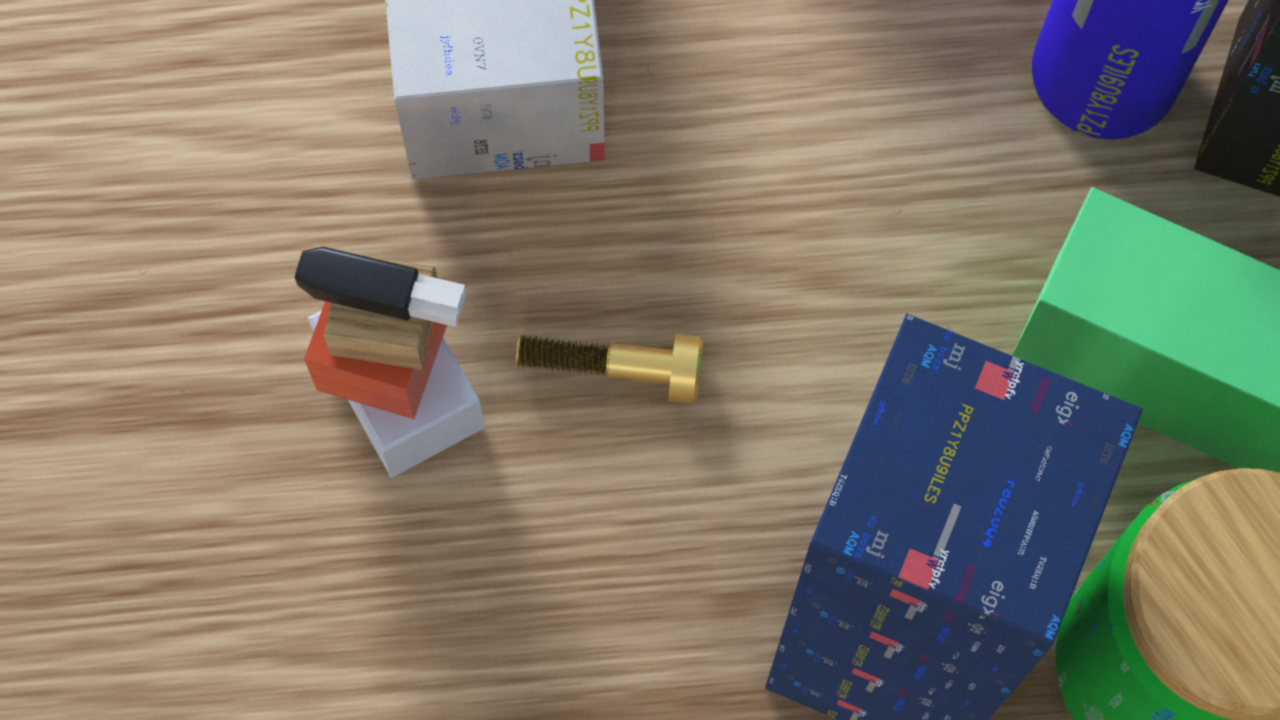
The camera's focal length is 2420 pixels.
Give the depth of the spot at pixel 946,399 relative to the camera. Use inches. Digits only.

24.3

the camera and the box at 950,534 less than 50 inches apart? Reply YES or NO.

YES

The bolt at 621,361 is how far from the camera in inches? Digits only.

32.1

